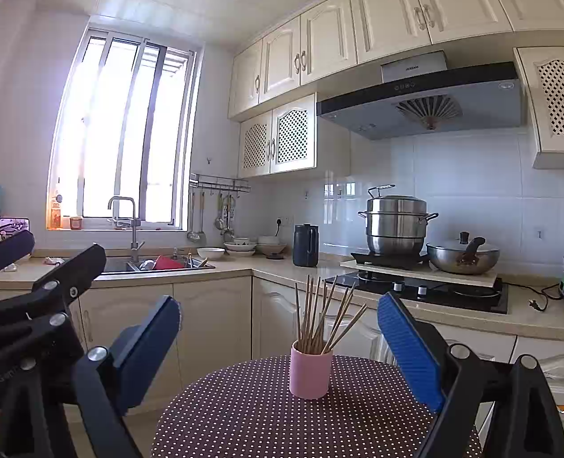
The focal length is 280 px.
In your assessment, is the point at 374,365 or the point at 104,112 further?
the point at 104,112

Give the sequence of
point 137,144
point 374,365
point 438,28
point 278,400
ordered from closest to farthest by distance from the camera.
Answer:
point 278,400, point 374,365, point 438,28, point 137,144

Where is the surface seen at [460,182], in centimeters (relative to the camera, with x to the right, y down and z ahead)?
(95.8, -24.5, 122.8)

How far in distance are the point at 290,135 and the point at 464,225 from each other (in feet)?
3.819

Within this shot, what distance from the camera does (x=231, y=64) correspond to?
6.450 ft

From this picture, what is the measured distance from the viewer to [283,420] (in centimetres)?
41.9

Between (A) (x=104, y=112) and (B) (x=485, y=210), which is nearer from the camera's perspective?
(B) (x=485, y=210)

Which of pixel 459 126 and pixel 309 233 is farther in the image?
pixel 309 233

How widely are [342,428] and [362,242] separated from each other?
1.420 m

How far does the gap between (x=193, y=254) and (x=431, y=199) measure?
1.494 metres

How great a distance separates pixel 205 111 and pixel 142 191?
0.758m

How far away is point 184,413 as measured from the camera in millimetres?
407

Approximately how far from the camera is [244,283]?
144.2 cm

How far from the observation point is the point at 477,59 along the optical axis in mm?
787

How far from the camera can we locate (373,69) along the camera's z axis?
3.675ft

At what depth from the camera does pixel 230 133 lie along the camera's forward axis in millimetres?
2027

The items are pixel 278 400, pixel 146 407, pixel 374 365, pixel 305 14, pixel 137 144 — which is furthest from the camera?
pixel 137 144

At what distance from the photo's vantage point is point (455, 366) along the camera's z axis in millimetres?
67

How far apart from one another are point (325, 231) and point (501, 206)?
3.991ft

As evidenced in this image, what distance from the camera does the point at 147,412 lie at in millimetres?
1063

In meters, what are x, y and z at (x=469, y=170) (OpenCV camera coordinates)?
(0.997, -0.303, 1.184)

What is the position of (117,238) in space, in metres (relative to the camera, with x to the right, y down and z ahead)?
(-1.022, 0.063, 1.478)

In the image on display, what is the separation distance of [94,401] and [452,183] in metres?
1.584
